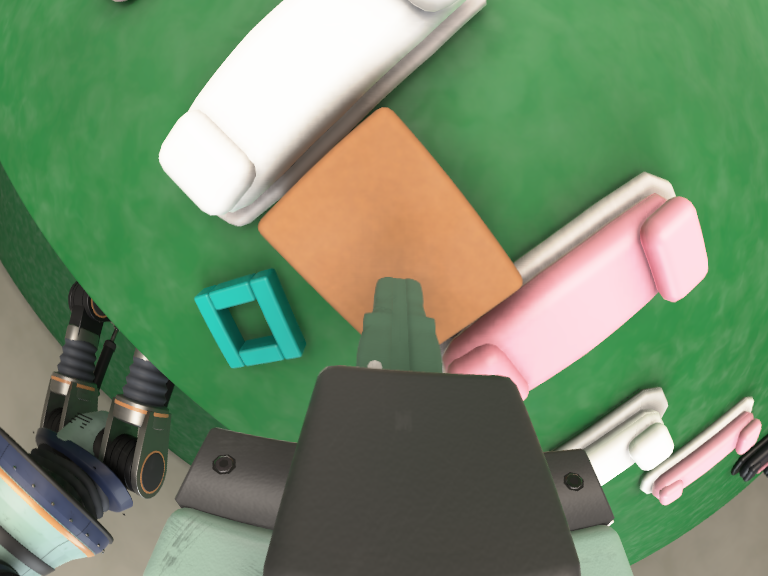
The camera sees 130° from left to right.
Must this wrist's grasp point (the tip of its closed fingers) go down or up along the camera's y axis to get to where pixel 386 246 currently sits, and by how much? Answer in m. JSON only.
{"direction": "up", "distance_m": 0.025}

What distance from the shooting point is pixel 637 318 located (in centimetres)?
28.4

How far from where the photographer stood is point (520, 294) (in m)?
0.235

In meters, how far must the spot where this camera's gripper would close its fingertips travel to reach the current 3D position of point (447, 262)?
0.036

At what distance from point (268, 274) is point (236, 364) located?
101 mm

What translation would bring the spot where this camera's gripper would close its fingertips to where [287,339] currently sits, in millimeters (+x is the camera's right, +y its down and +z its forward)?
(-89, 41, 111)

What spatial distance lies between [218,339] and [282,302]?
0.077 m

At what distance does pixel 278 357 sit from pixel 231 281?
0.079 metres

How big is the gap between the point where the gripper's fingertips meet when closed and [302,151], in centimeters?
11.1

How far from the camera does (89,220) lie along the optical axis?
259 millimetres

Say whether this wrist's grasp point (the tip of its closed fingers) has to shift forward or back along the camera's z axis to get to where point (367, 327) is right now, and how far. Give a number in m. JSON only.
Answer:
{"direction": "back", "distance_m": 0.048}

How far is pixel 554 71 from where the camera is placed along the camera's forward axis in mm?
198

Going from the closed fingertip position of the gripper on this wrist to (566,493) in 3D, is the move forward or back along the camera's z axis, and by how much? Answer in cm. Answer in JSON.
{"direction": "back", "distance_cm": 11.9}

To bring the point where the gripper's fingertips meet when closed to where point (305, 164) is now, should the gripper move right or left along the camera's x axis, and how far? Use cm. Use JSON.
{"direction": "left", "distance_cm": 6.1}

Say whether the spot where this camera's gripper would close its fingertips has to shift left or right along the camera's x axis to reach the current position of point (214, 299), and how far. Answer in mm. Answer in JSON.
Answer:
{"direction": "left", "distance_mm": 152}

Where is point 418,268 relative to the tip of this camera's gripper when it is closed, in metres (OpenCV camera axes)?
(0.012, -0.013, 0.017)

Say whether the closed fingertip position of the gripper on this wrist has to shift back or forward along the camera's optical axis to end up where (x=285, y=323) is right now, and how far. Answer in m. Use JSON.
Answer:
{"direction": "forward", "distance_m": 0.105}

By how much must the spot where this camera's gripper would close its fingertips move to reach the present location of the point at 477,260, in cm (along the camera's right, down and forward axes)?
(4.5, -1.8, 1.4)

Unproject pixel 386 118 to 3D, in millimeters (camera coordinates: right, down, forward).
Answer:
(1, -83, 153)

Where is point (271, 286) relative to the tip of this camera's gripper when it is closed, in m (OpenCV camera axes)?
(-0.097, -0.004, 0.093)
